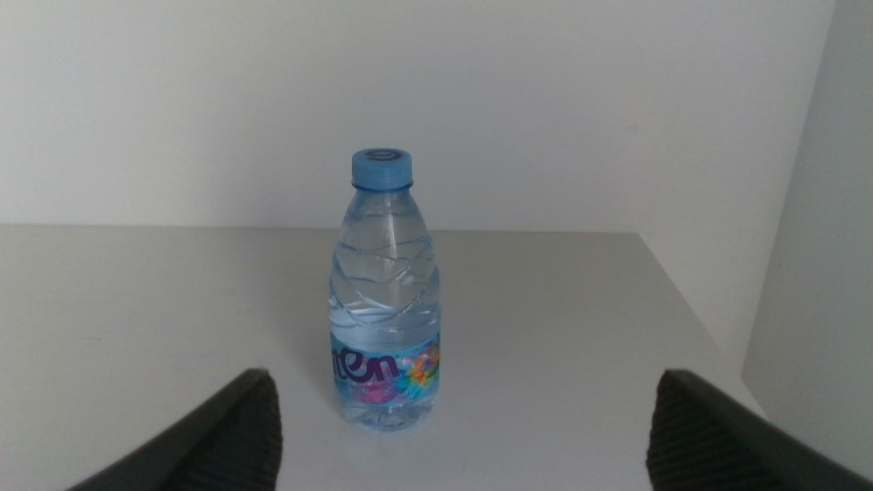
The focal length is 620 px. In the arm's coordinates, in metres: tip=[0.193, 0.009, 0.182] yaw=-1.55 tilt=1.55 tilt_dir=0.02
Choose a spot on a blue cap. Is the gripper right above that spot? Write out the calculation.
Blue cap: pixel (379, 164)
Spot straight below the gripper: below the image
Gap right in the image ~ -0.038 m
Gap up in the image ~ 0.213 m
Image right, in the arm's axes = (cos(yaw), sin(yaw)) = (cos(-1.55), sin(-1.55)) = (0.021, -1.000)
Image up, in the arm's axes = (-sin(yaw), cos(yaw)) = (1.000, 0.021)
Move = gap right * image right + gap up * image up = -0.038 * (0.021, -1.000) + 0.213 * (1.000, 0.021) = (0.212, 0.042) m
New position = tip + move = (0.193, 0.009) + (0.212, 0.042) = (0.405, 0.051) m
Length of the move = sqrt(0.212**2 + 0.042**2) = 0.216 m
Lined up (within 0.02 m)? 0.216 >= 0.02, so no
